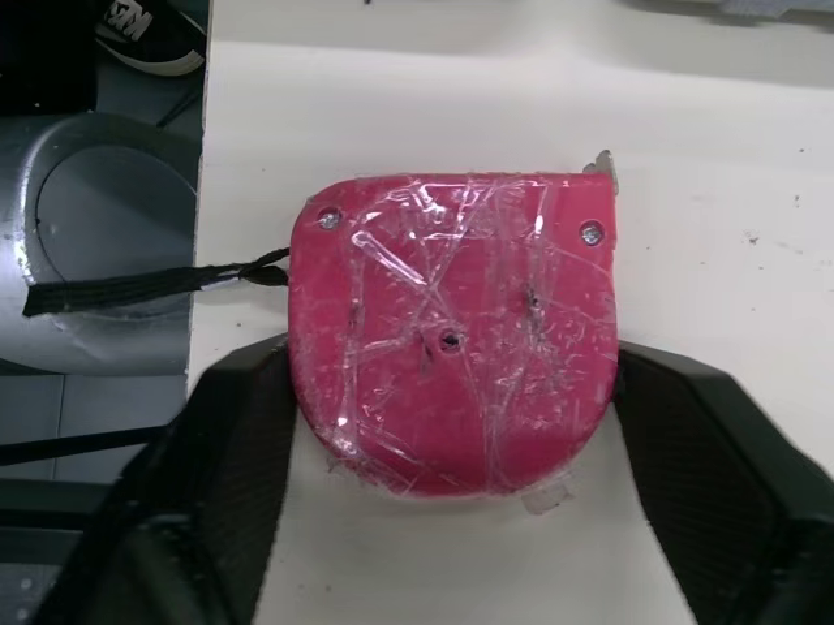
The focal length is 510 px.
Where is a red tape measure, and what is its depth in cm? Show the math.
Pixel: (451, 326)
Endpoints: (290, 346), (618, 340)
Apparent span = sqrt((618 - 290)**2 + (346 - 340)**2) = 328 px
Physical span ~ 5.5 cm
Distance = focal length * physical span / apparent span = 510 * 5.5 / 328 = 8.6 cm
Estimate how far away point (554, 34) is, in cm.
10.3
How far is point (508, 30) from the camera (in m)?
0.103
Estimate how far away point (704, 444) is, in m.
0.068
